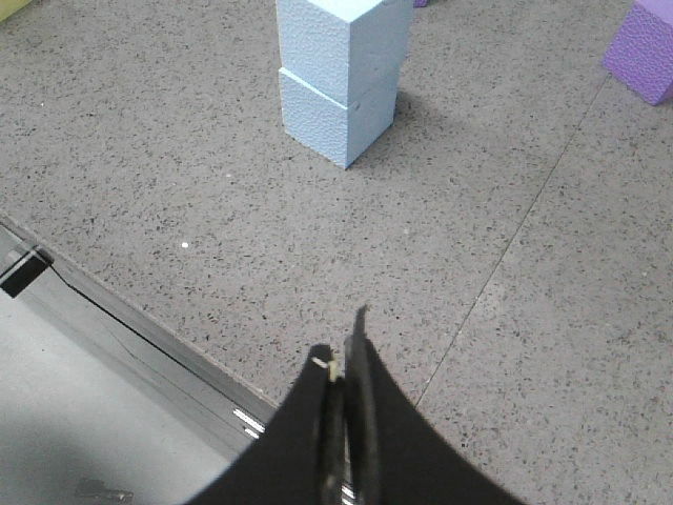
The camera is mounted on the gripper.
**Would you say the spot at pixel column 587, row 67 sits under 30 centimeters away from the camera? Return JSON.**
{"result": false}

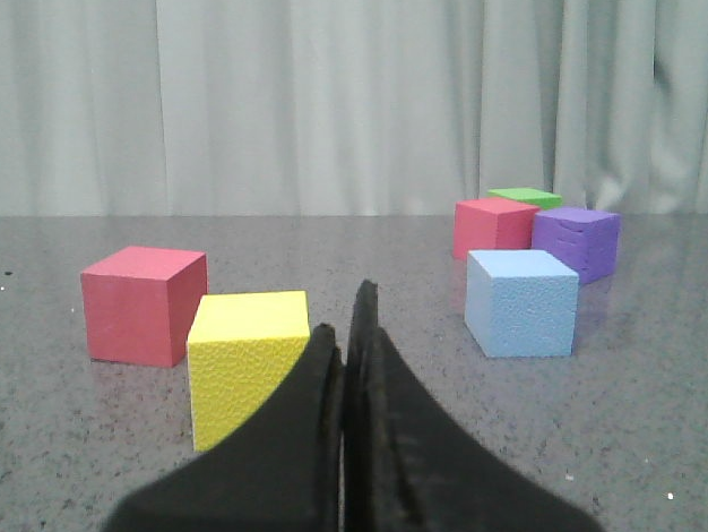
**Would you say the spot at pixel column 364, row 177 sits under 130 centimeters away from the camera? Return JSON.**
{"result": true}

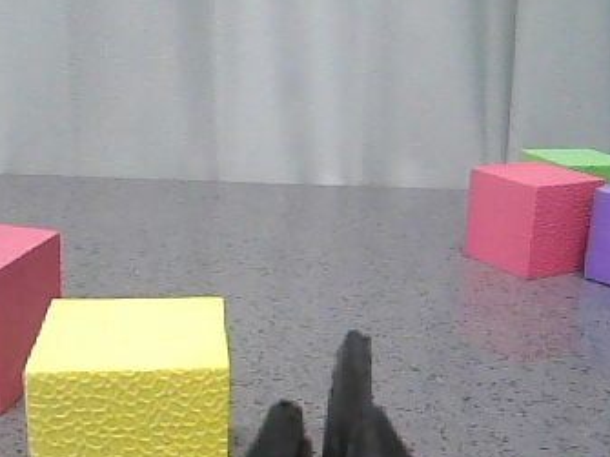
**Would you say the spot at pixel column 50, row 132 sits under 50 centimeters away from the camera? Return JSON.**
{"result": false}

